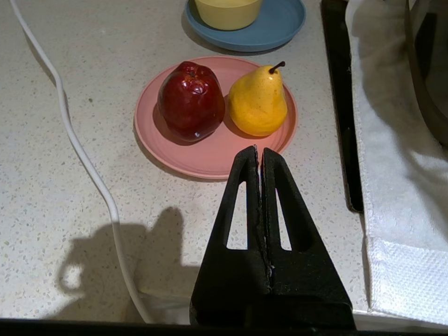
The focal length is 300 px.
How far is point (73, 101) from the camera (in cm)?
38.4
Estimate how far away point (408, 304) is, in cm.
26.7
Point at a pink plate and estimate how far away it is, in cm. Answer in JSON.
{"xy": [201, 159], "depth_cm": 34.1}
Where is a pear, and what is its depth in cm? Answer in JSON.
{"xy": [257, 105], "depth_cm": 32.6}
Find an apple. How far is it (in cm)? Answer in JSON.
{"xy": [191, 103], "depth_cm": 30.9}
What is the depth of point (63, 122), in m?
0.365
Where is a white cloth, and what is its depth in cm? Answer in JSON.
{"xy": [444, 203], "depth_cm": 32.1}
